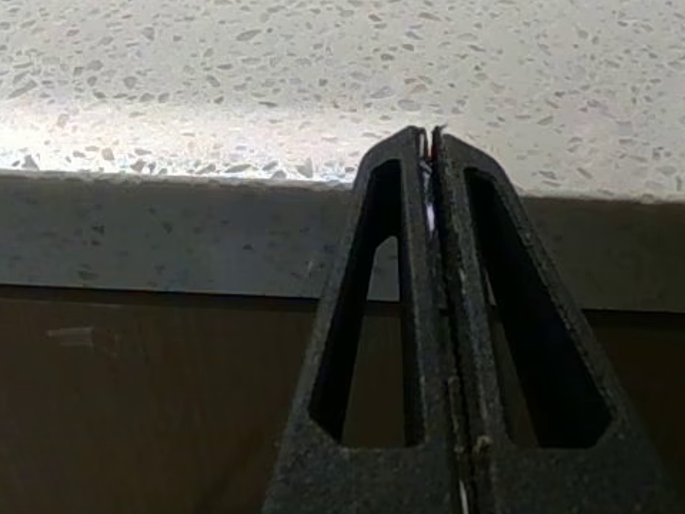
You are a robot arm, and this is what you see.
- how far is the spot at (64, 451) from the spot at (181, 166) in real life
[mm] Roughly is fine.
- 113 millimetres or so.
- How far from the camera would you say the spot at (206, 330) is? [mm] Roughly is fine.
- Roughly 236 millimetres from the viewpoint.
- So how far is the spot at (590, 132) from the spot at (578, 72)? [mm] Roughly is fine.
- Somewhere around 24 millimetres.
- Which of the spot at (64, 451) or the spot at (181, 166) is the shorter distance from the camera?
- That's the spot at (181, 166).
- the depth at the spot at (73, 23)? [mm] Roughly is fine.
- Depth: 253 millimetres.
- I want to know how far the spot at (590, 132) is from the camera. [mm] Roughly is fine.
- About 223 millimetres.
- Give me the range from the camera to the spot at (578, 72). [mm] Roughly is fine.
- It's 239 millimetres away.
